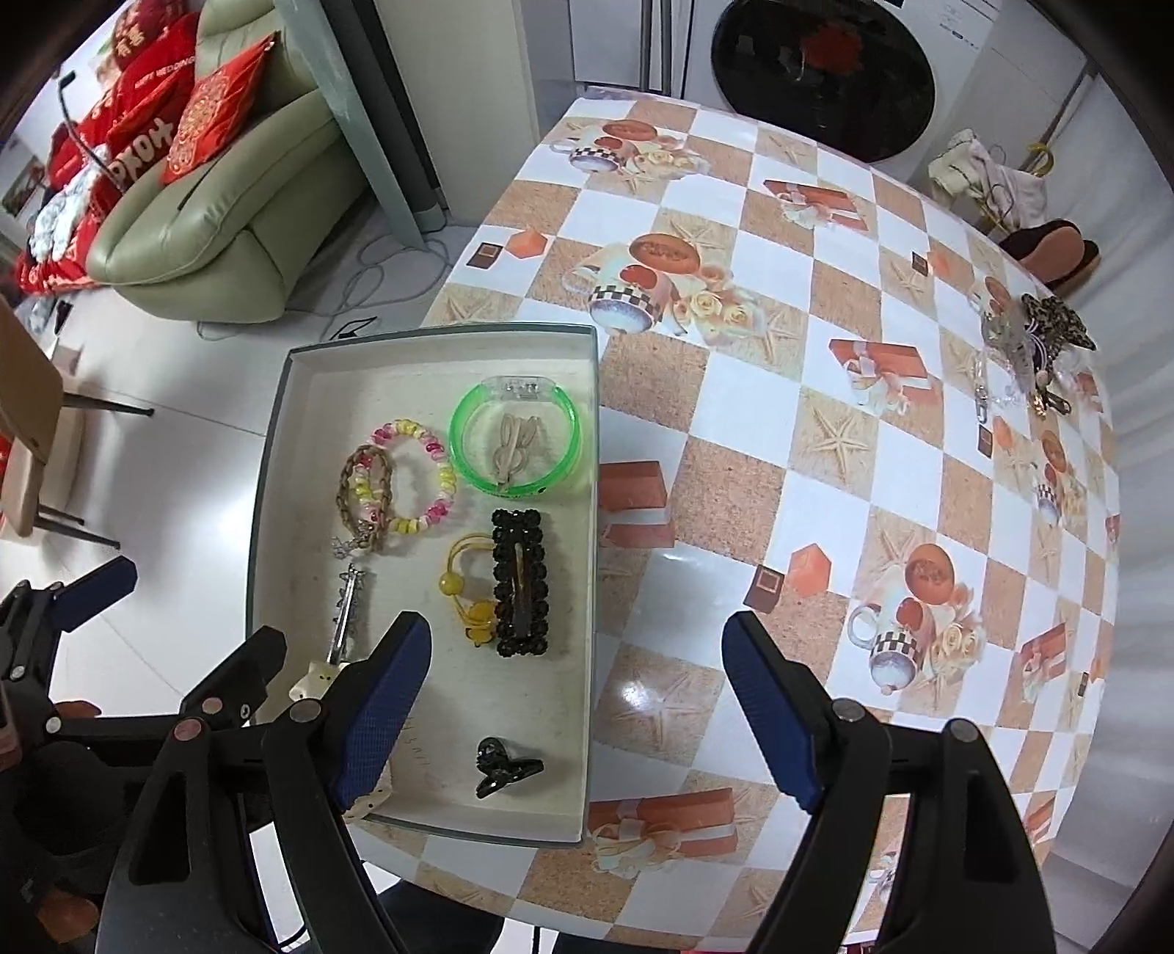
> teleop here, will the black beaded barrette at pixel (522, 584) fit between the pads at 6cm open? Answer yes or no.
Yes.
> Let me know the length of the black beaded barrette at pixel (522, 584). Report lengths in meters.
0.082m.
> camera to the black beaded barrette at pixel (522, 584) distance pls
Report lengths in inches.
9.5in.
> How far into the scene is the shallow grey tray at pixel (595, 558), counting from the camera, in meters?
0.224m.
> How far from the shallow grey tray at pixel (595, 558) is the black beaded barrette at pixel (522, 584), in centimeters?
4.6cm.
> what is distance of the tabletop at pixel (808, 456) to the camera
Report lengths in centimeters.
26.6cm.
